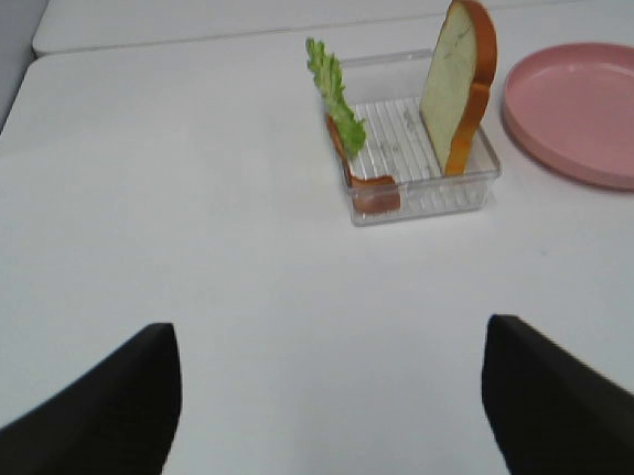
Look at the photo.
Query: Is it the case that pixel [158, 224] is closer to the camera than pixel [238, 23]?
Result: yep
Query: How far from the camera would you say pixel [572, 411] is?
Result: 8.4 centimeters
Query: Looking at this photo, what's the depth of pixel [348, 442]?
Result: 36.5 centimeters
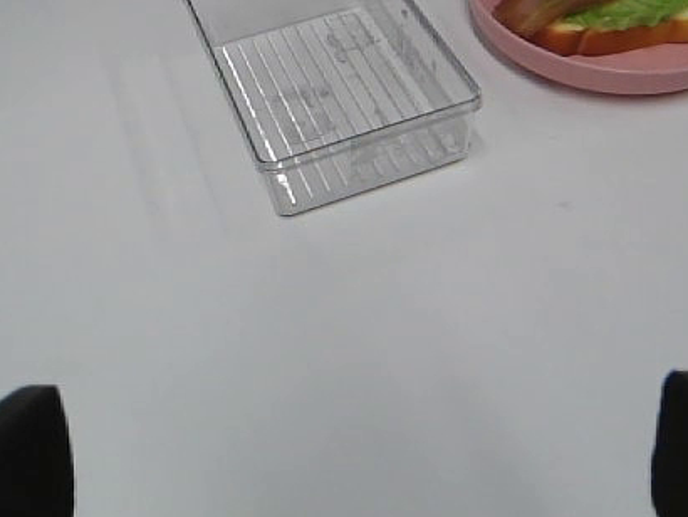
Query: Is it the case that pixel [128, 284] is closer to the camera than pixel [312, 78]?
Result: yep
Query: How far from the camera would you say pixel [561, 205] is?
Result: 46.8 centimeters
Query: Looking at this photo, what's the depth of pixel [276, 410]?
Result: 40.2 centimeters
